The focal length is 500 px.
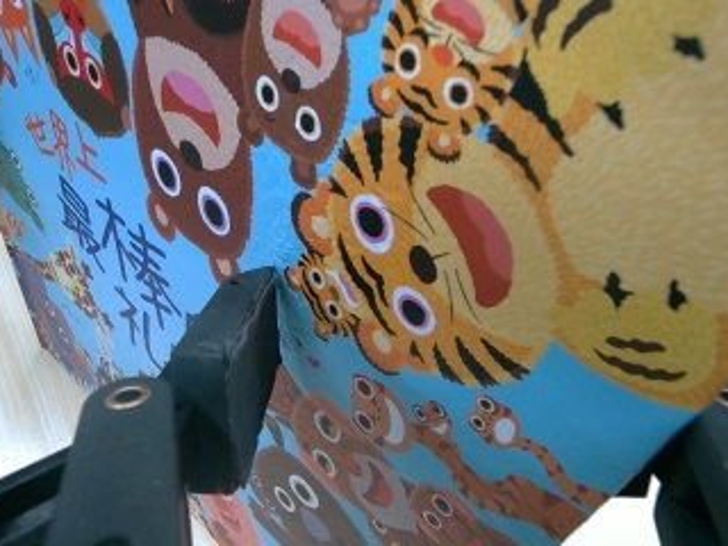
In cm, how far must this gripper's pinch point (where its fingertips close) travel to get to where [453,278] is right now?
4.4

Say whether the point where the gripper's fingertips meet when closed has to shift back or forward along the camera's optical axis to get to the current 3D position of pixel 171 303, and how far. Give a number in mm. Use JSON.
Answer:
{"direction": "forward", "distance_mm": 39}

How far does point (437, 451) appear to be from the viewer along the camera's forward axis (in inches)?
3.37

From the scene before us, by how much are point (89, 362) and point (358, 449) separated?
197mm

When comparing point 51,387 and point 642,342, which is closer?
point 642,342

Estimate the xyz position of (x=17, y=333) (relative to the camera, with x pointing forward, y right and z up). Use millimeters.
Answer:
(309, -221, -38)

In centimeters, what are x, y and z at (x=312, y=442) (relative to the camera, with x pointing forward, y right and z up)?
(11.8, -1.2, -4.1)

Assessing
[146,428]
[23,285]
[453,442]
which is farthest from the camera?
[23,285]

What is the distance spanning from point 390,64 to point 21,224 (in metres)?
0.22

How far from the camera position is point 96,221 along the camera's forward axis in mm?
166

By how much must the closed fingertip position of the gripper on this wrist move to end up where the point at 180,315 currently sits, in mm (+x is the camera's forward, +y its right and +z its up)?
(38, -63, -6)

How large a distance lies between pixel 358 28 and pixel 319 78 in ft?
0.04

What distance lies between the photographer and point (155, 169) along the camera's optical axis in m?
0.11

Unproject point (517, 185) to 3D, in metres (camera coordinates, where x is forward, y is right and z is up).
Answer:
(0.058, 0.018, 0.010)

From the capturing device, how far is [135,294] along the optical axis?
16.9 centimetres

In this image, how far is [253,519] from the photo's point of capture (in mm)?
188

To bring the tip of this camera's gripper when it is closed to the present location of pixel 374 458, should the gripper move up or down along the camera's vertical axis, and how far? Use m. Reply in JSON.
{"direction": "down", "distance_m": 0.031}

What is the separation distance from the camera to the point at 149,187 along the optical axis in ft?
0.40

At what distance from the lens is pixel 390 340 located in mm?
82

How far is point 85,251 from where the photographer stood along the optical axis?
0.606ft

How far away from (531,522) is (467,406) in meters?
0.02

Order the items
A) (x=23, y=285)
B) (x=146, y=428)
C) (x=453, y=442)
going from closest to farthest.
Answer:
(x=146, y=428), (x=453, y=442), (x=23, y=285)

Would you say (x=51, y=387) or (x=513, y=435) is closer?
(x=513, y=435)

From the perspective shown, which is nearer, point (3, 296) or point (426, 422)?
point (426, 422)

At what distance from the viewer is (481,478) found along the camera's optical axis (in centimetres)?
8.2

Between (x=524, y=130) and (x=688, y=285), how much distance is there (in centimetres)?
2.8
